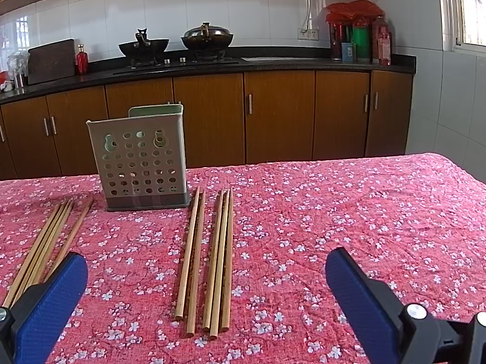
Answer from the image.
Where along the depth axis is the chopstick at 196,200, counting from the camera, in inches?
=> It's about 16.9 in away.
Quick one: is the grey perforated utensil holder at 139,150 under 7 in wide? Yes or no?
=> yes
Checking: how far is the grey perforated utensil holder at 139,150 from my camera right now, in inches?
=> It's 15.1 in away.
